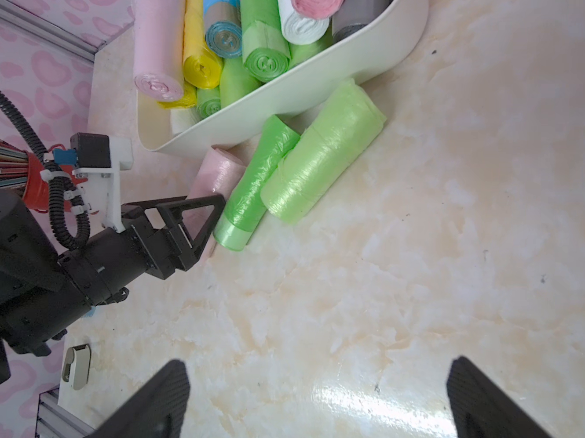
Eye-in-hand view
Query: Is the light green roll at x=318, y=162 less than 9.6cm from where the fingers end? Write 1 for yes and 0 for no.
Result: 0
